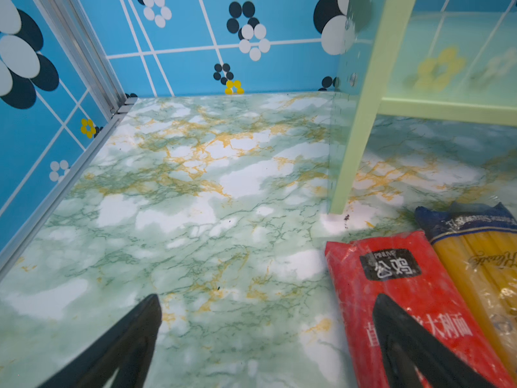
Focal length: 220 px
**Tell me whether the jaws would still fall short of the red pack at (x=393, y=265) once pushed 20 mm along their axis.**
Yes.

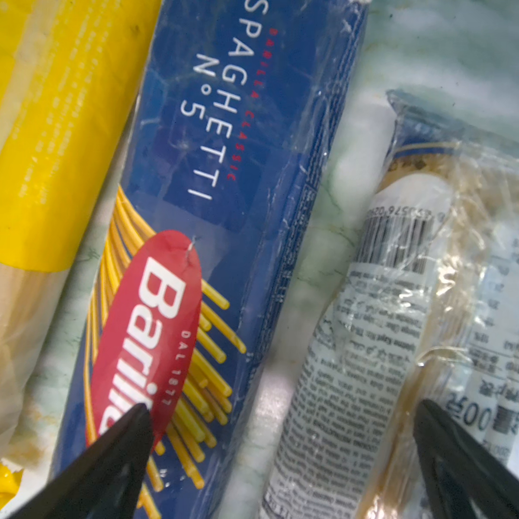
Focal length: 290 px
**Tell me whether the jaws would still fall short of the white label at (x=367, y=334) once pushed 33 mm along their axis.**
No.

